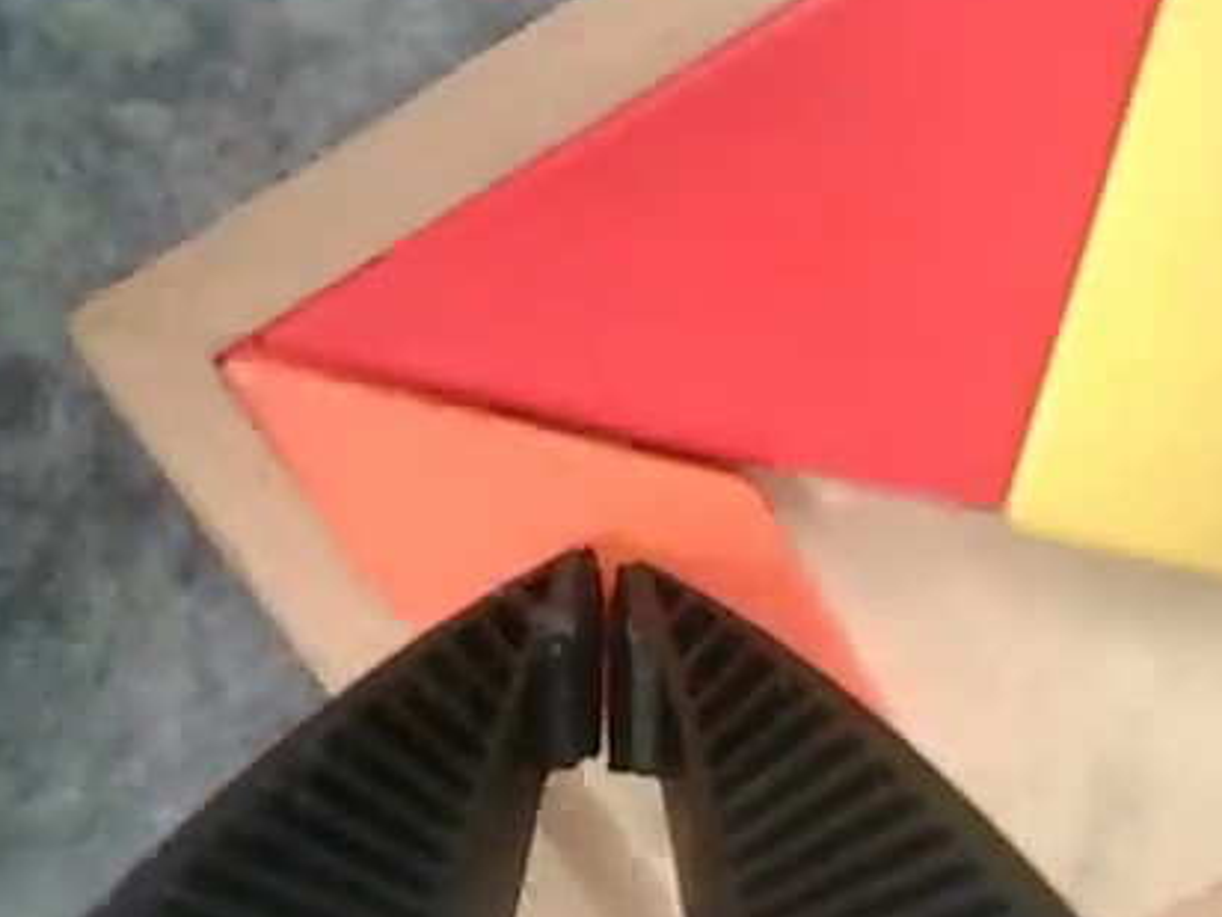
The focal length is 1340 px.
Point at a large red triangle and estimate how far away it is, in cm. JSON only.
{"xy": [802, 262], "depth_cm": 11.8}
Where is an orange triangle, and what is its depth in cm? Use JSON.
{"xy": [446, 500], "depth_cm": 12.1}
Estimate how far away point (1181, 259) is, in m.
0.117
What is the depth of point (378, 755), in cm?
9.6
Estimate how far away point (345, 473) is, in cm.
11.9
